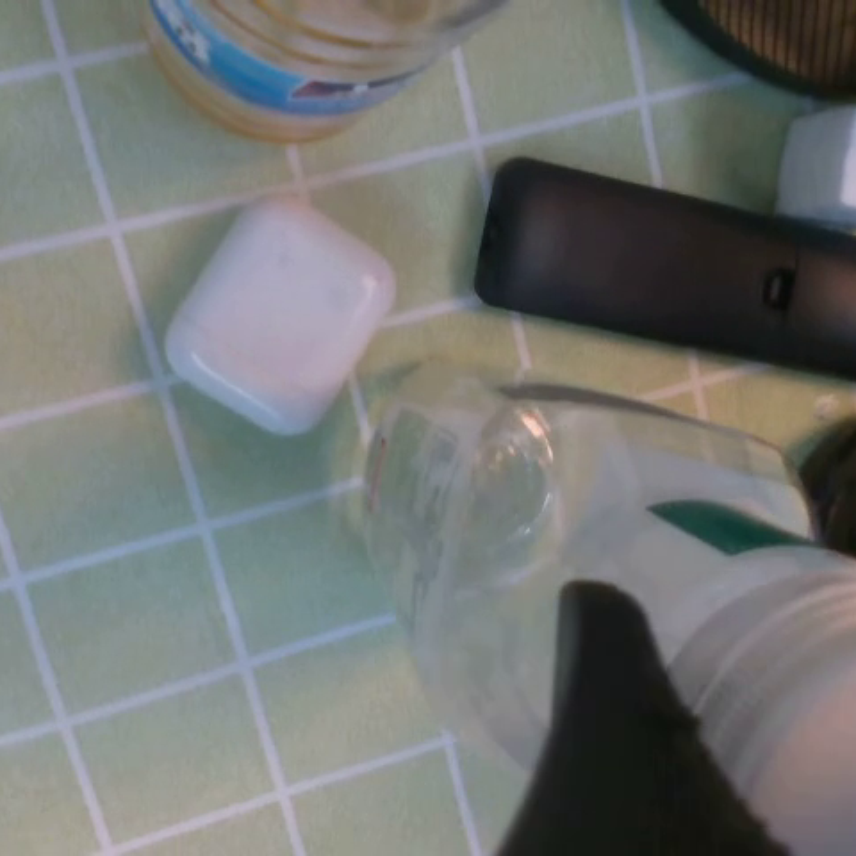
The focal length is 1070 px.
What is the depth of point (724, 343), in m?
0.29
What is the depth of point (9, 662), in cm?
27.8
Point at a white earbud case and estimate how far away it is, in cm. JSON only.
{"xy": [284, 312], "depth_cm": 26.1}
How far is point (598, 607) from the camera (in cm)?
10.6
